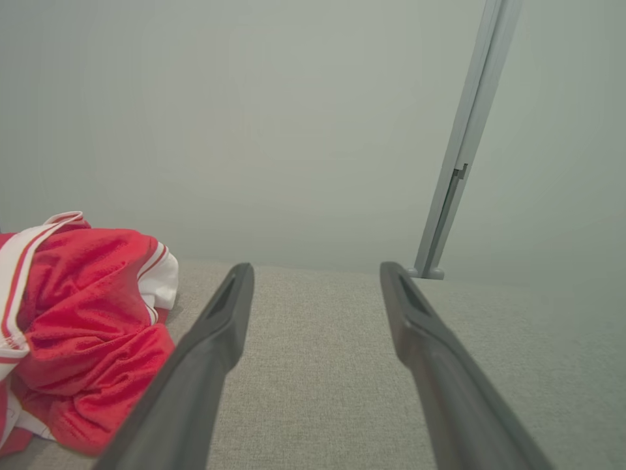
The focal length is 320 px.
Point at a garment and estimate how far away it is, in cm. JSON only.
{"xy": [41, 346], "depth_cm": 18.5}
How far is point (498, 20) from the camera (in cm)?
58.5
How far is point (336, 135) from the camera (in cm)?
64.3
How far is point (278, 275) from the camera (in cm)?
44.1
